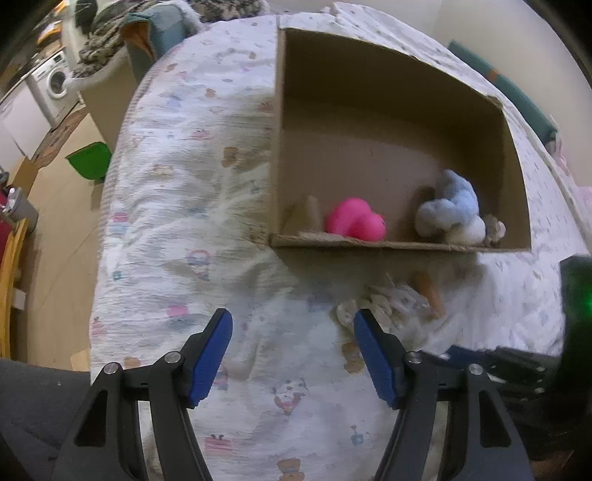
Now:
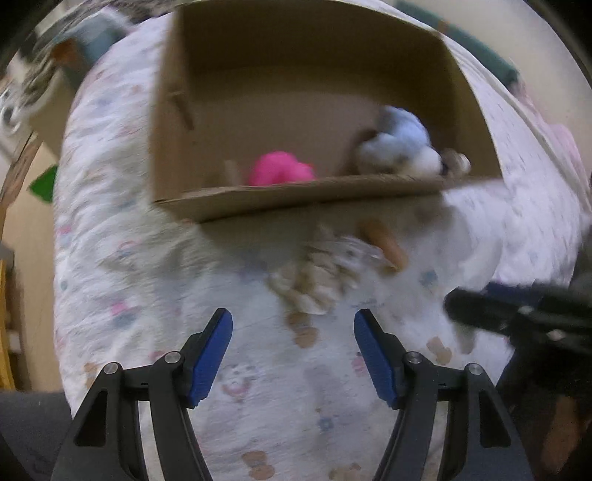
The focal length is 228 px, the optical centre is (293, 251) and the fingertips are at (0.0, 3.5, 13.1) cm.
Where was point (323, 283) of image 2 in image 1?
[382, 322]
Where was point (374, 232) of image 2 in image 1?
[422, 281]
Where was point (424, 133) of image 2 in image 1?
[476, 201]
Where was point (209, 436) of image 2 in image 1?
[252, 443]
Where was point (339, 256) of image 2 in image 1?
[396, 301]
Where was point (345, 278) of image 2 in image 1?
[395, 320]
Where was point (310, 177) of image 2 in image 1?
[382, 229]
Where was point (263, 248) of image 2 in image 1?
[333, 282]
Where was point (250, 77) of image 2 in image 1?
[332, 115]
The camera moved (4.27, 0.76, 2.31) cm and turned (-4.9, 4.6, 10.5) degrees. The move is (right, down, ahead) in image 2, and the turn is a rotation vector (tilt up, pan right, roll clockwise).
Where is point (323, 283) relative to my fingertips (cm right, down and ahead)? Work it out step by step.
In image 1: (382, 322)
Lens distortion: too large to triangulate
Estimated depth: about 14.7 cm
Right of the camera = (x - centre x) * depth / focal length = (323 - 293) * 14.7 / 228 = 1.9 cm
Down from the camera = (y - centre y) * depth / focal length = (283 - 251) * 14.7 / 228 = 2.1 cm
From the fingertips = (right, down, depth) - fingertips = (1.9, 2.1, 14.7) - (0.0, 3.5, 13.1) = (1.9, -1.4, 1.6) cm
Between the fingers? no
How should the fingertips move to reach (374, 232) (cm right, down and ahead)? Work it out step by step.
In image 1: (422, 281)
Lens distortion: too large to triangulate
Estimated depth: about 18.0 cm
Right of the camera: about 6.7 cm
Down from the camera: about -1.6 cm
From the fingertips = (right, down, depth) - fingertips = (6.7, -1.6, 18.0) - (0.0, 3.5, 13.1) = (6.7, -5.1, 4.9) cm
Between the fingers? no
